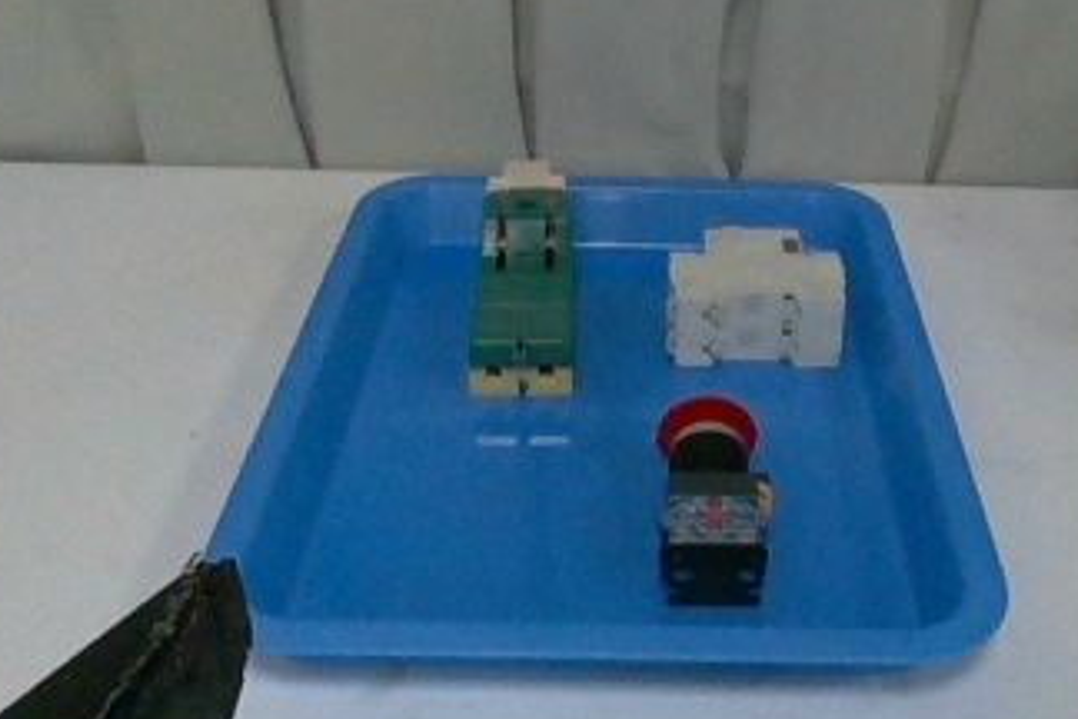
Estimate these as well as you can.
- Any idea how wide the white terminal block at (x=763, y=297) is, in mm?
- Approximately 74mm.
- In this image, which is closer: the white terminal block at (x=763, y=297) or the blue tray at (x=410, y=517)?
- Should be the blue tray.
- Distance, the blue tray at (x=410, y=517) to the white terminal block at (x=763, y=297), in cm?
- Around 17.9cm.
